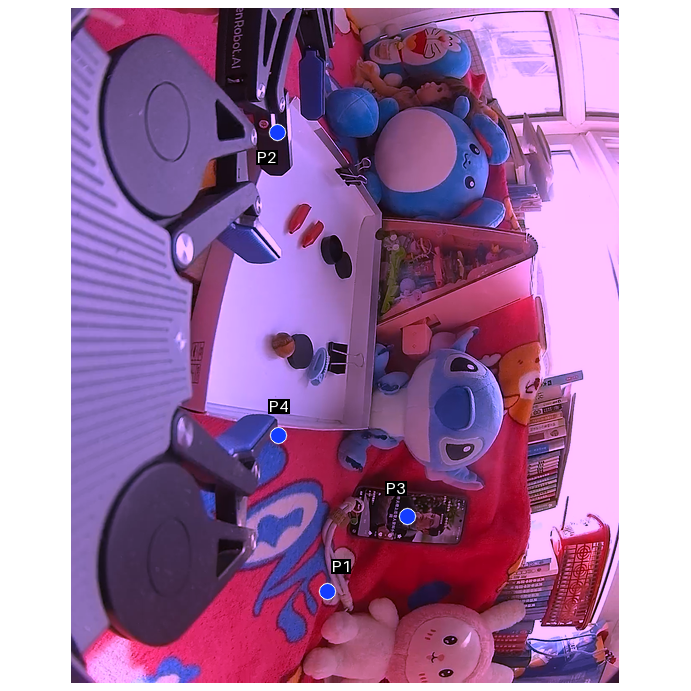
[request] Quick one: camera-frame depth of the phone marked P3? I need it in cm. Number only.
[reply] 38.1
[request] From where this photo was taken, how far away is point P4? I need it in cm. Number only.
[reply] 27.0
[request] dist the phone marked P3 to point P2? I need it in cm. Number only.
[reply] 44.5
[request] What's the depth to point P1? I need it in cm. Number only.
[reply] 30.6
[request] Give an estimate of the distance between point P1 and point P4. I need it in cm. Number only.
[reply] 23.8
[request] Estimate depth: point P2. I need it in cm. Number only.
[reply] 13.9
